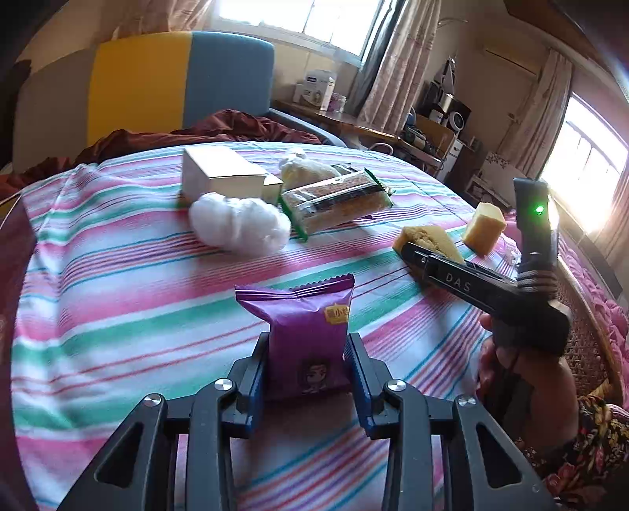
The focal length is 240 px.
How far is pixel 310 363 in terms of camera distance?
9.9 cm

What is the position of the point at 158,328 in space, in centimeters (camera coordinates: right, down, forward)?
(-8.6, 3.1, 11.6)

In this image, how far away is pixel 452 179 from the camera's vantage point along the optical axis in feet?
7.278

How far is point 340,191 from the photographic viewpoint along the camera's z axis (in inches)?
8.85

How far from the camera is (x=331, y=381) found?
10.4 cm

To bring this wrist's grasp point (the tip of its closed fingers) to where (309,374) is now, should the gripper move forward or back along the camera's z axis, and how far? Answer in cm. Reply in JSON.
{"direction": "back", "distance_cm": 3.0}

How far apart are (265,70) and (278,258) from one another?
3.256 ft

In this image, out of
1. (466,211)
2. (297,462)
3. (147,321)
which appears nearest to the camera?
(297,462)

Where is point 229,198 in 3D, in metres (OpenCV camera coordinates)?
(-0.057, -0.055, 0.162)

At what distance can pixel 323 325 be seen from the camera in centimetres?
9.7

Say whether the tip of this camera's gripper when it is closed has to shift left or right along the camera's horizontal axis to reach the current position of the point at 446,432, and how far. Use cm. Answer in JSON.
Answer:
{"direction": "right", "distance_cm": 4.7}

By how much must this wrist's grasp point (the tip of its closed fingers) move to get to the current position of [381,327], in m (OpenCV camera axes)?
(0.051, 0.003, 0.032)

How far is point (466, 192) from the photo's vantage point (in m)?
2.170

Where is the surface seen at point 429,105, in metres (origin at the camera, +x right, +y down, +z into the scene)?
(1.177, -1.648, 1.716)

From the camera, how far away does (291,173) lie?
0.261 m

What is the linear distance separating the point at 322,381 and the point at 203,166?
18.2 centimetres

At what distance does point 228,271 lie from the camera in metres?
0.164

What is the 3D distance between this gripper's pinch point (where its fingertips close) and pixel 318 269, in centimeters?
7.3

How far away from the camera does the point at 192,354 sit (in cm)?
11.3

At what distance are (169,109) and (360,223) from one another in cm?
82.9

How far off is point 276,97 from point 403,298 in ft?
4.526

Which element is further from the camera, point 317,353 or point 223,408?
point 317,353

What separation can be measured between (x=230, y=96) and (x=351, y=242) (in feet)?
2.870

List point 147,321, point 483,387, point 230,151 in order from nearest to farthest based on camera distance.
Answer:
point 147,321
point 483,387
point 230,151

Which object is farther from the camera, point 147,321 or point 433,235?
point 433,235

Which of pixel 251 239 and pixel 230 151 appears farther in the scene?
pixel 230 151

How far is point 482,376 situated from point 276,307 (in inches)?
6.76
